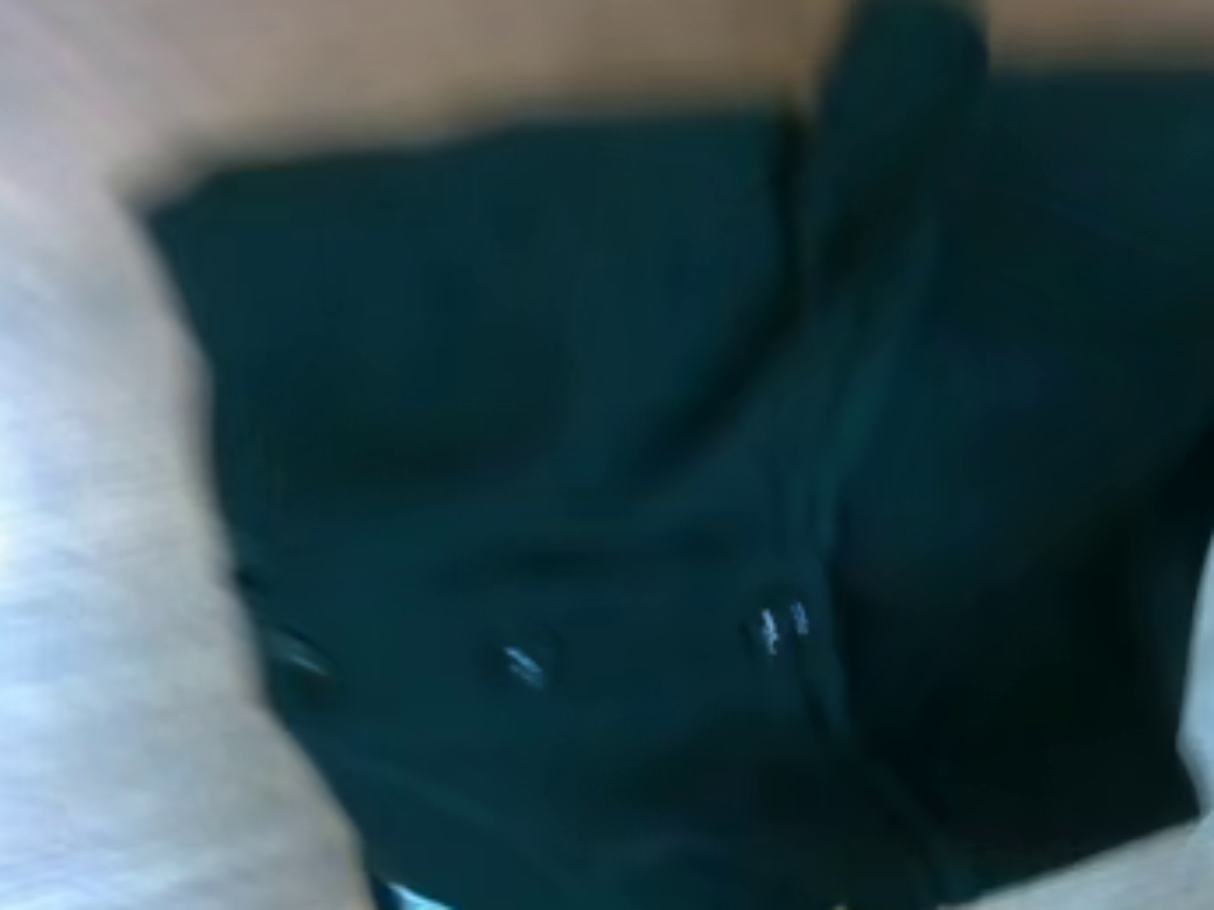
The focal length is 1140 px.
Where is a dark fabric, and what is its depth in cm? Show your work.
Position in the image: (725, 404)
Edge pixels: (741, 113), (957, 900)
Apparent size = √((957 - 741)² + (900 - 113)²) = 816 px
Real size ≈ 19.4 cm
Distance from the camera = focal length × real size / apparent size = 1140 × 19.4 / 816 = 27.1 cm
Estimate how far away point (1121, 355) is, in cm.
27.9
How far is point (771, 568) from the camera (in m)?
0.260
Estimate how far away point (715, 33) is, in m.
0.240
